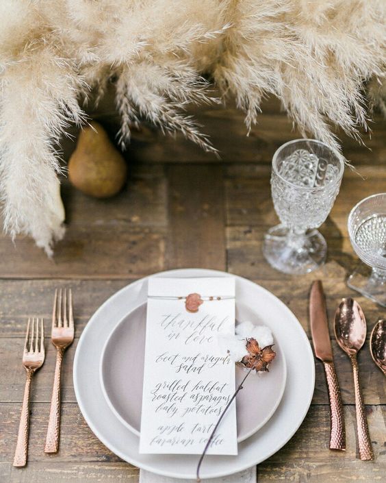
(1) Give your best guess for how wide the white dinner plate at x=189, y=464 is. (in millimetres)
Solution: ~268 millimetres.
(2) Measure longest side of the rose gold fork at x=61, y=346. (in millimetres)
Solution: ~195 millimetres.
(3) Estimate depth: the white dinner plate at x=189, y=464. (in millimetres)
Solution: ~788 millimetres.
(4) Is the breadth of the white paper menu smaller than 50 millimetres?
Solution: No.
(5) How far from the white paper menu at x=187, y=368 is the rose gold fork at x=61, y=346 (millimetres)?
Solution: ~157 millimetres.
(6) Longest visible extent of the copper spoon at x=351, y=347 (millimetres)?
Solution: ~192 millimetres.
